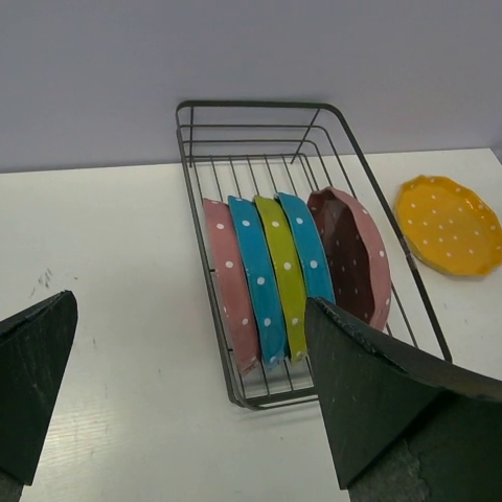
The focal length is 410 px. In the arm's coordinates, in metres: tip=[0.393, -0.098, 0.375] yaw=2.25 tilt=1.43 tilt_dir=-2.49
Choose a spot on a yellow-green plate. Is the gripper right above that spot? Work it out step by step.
Yellow-green plate: at (275, 225)
Where the gripper would land: (142, 433)
Gap right in the image ~ 0.103 m
Gap up in the image ~ 0.165 m
Image right, in the arm's axes = (cos(yaw), sin(yaw)) = (cos(2.25), sin(2.25)) = (-0.628, 0.778)
Image up, in the arm's axes = (-sin(yaw), cos(yaw)) = (-0.778, -0.628)
Move = gap right * image right + gap up * image up = 0.103 * (-0.628, 0.778) + 0.165 * (-0.778, -0.628) = (-0.193, -0.023) m
Target = tip + move = (0.393, -0.098) + (-0.193, -0.023) = (0.200, -0.121) m
Distance to move = sqrt((-0.193)**2 + (-0.023)**2) = 0.194 m
Lined up (within 0.02 m)? 0.194 >= 0.02, so no
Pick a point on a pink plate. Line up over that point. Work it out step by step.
Pink plate: at (231, 279)
Where the gripper would land: (142, 433)
Gap right in the image ~ 0.060 m
Gap up in the image ~ 0.106 m
Image right, in the arm's axes = (cos(yaw), sin(yaw)) = (cos(2.25), sin(2.25)) = (-0.628, 0.778)
Image up, in the arm's axes = (-sin(yaw), cos(yaw)) = (-0.778, -0.628)
Move = gap right * image right + gap up * image up = 0.060 * (-0.628, 0.778) + 0.106 * (-0.778, -0.628) = (-0.120, -0.020) m
Target = tip + move = (0.393, -0.098) + (-0.120, -0.020) = (0.273, -0.118) m
Distance to move = sqrt((-0.120)**2 + (-0.020)**2) = 0.122 m
Lined up before moving (within 0.02 m)? 0.122 >= 0.02, so no
